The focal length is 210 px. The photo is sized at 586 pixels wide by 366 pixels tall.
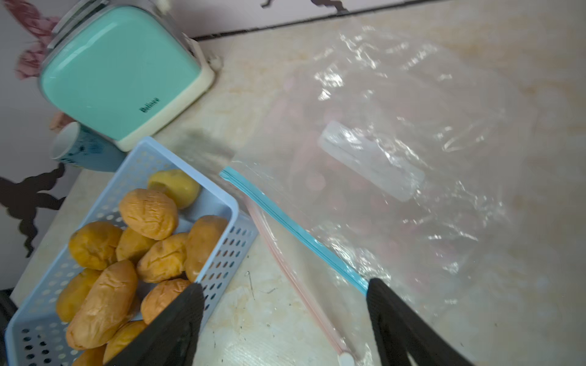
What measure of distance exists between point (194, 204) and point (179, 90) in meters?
0.232

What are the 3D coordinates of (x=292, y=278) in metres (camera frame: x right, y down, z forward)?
(0.008, 0.109, 0.235)

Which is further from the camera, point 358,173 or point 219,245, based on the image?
point 358,173

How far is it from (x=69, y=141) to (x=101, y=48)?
0.225 meters

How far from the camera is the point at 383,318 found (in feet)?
0.287

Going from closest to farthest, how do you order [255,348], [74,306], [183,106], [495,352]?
[495,352] < [255,348] < [74,306] < [183,106]

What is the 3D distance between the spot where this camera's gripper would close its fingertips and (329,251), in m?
0.171

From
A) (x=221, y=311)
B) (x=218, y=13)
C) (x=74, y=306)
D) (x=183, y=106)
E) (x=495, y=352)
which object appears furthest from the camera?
(x=218, y=13)

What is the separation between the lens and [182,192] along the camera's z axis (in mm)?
336

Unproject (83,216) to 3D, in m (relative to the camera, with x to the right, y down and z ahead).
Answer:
(-0.474, 0.089, 0.480)

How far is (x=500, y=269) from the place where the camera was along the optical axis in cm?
20.2

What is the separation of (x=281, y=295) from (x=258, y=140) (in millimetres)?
230

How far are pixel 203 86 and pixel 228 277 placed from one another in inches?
14.42

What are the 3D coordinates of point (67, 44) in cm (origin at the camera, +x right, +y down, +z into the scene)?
(-35.0, -19.6, 32.7)

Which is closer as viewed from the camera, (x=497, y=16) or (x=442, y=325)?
(x=442, y=325)

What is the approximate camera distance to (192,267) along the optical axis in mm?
263

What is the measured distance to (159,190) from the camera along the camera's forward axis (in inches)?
13.27

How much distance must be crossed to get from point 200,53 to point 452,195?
54.3 centimetres

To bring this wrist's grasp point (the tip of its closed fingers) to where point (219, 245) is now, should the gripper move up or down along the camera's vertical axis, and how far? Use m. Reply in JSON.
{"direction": "down", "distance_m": 0.022}

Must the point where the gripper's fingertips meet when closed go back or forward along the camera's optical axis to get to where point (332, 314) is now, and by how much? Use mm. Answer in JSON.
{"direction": "forward", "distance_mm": 142}

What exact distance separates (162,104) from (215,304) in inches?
14.94

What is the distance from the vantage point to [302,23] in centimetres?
47.5

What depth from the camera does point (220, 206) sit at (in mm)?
343

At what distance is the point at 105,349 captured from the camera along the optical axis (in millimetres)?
261

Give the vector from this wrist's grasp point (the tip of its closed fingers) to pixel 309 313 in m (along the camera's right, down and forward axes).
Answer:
(0.027, 0.103, 0.151)

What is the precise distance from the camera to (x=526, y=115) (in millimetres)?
232

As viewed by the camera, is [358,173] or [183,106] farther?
[183,106]
